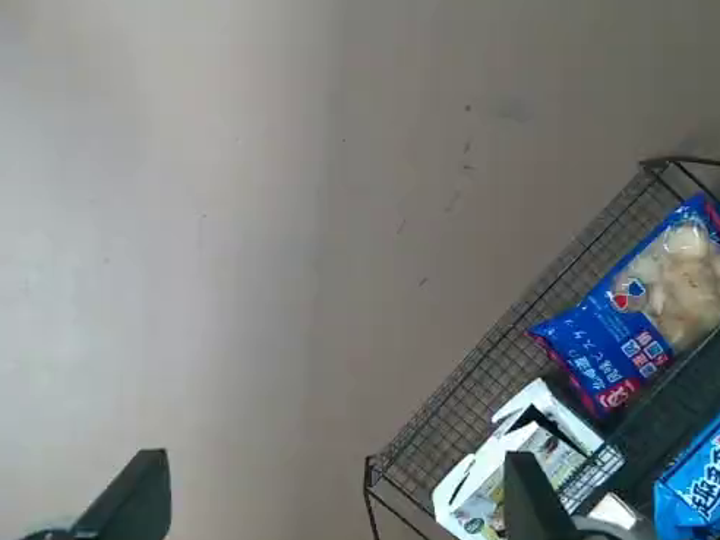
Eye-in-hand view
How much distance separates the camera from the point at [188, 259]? 56.5 cm.
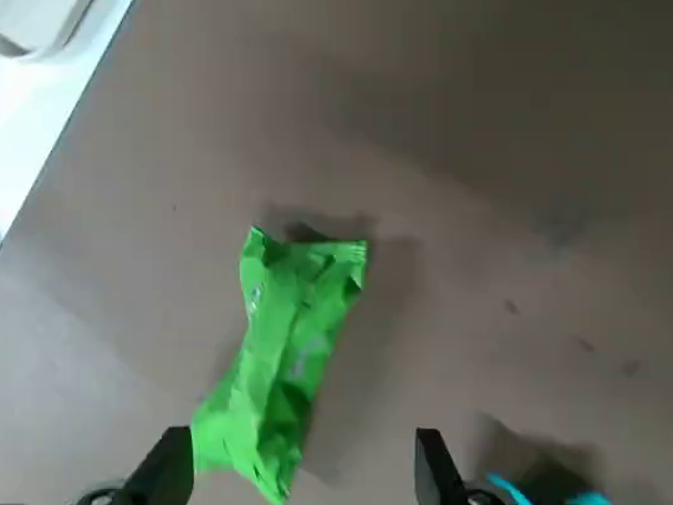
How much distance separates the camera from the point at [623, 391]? 20.7 cm.
